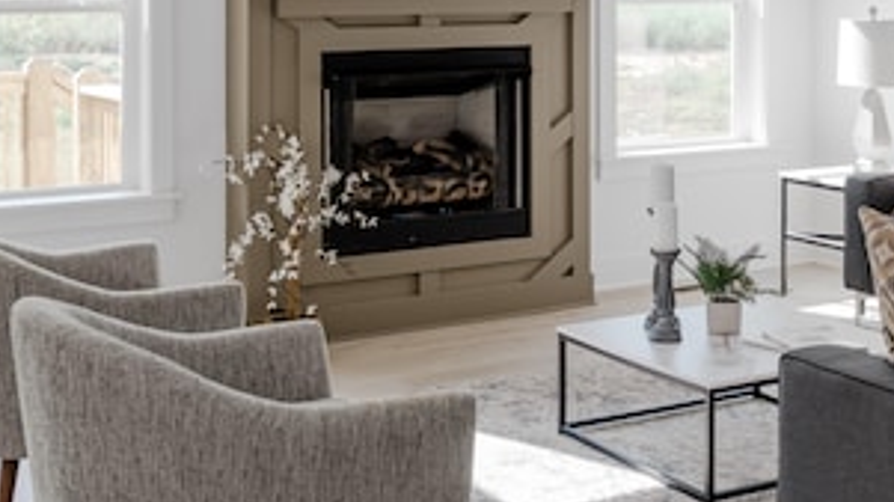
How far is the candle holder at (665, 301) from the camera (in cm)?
456.6
